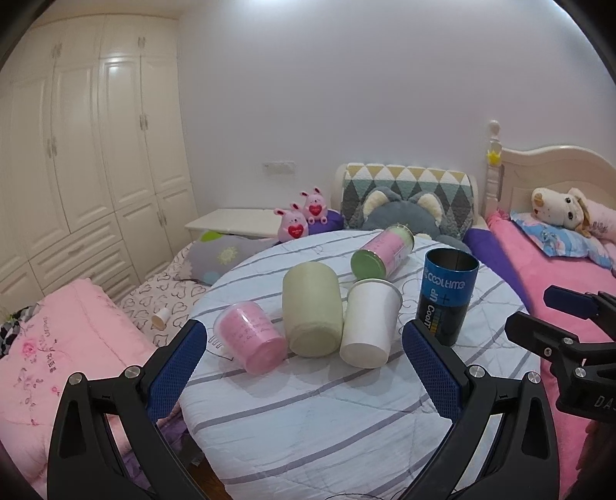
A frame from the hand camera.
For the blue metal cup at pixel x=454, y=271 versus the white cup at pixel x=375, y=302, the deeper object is the white cup.
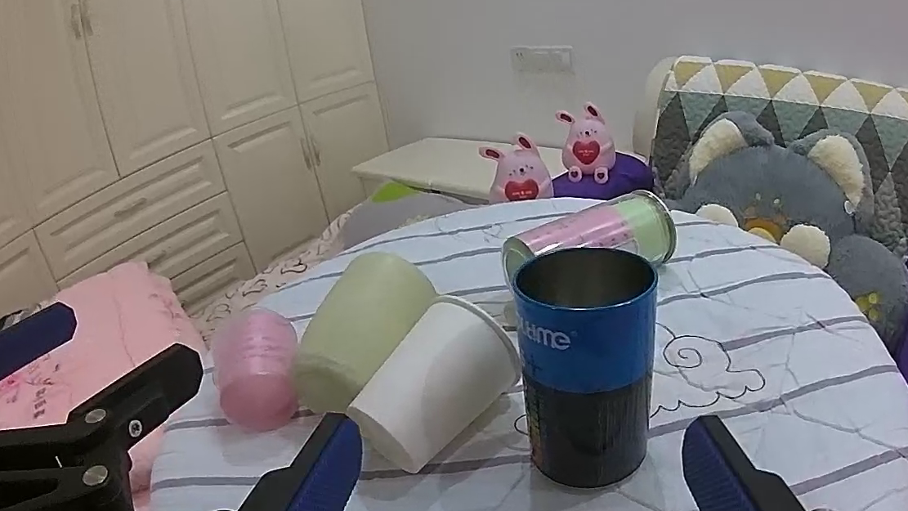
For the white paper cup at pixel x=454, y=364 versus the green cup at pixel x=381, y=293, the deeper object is the green cup.
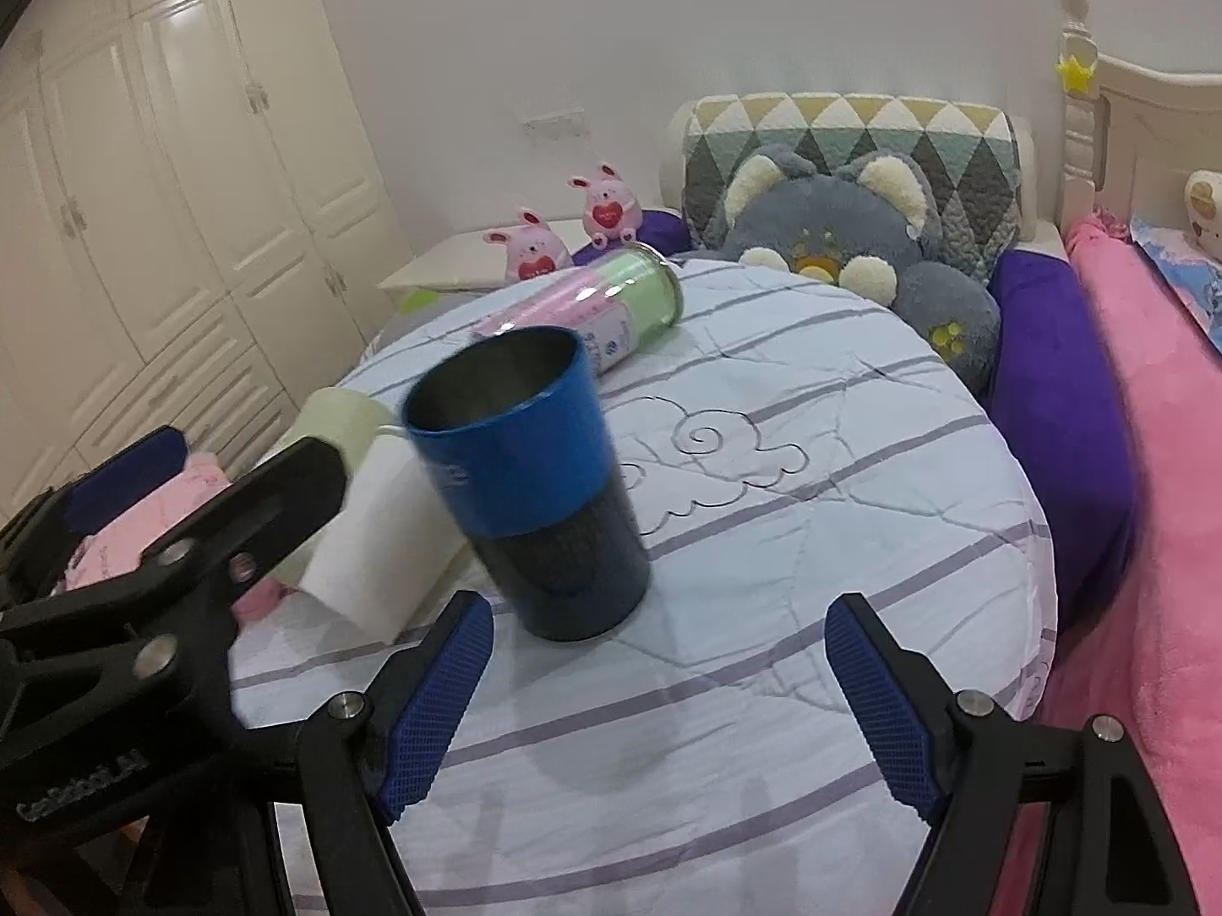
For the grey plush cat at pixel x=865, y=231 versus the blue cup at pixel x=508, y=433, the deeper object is the grey plush cat.
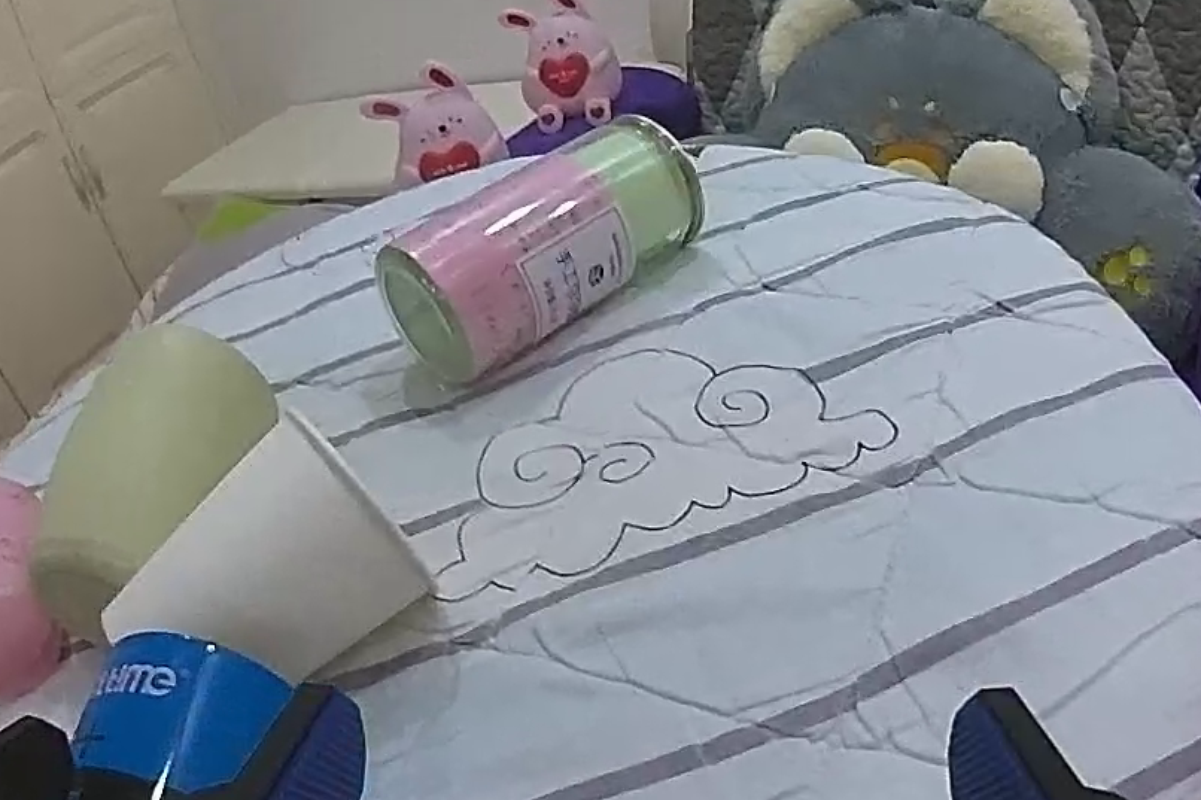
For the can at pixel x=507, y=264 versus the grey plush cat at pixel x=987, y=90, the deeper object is the grey plush cat.
